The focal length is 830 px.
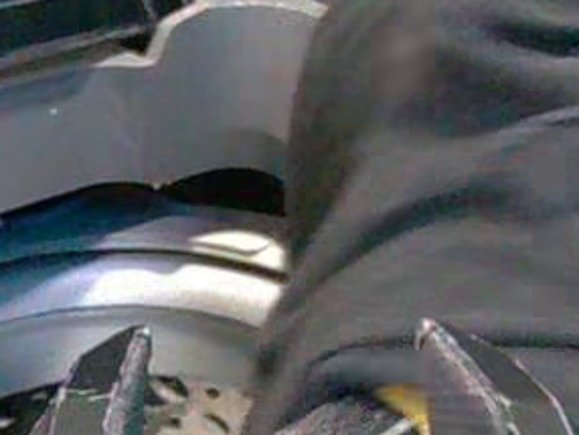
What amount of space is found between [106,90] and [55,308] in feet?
0.471

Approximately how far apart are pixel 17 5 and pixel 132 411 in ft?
1.093

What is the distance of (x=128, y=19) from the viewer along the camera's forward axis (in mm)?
407

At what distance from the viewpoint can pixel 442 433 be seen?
0.341ft

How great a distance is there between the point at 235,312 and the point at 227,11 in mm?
163

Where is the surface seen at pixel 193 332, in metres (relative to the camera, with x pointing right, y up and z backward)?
(-0.057, -0.068, -0.476)

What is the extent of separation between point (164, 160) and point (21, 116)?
0.077 m

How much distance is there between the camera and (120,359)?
9.5 cm

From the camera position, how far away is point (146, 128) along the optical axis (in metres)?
0.412

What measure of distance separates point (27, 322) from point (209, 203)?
0.128m

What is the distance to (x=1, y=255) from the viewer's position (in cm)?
45.0

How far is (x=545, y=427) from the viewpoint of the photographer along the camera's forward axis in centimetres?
8.5

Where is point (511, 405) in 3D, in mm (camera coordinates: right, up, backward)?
(23, -20, -88)

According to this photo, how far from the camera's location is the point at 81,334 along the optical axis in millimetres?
481

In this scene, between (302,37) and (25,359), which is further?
(25,359)

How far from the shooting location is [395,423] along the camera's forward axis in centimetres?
17.6

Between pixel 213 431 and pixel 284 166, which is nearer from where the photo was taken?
pixel 284 166

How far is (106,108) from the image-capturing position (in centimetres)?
40.3

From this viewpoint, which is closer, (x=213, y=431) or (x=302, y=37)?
(x=302, y=37)

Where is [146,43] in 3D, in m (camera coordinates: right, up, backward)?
(-0.072, 0.088, -0.410)

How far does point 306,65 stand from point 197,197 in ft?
0.403
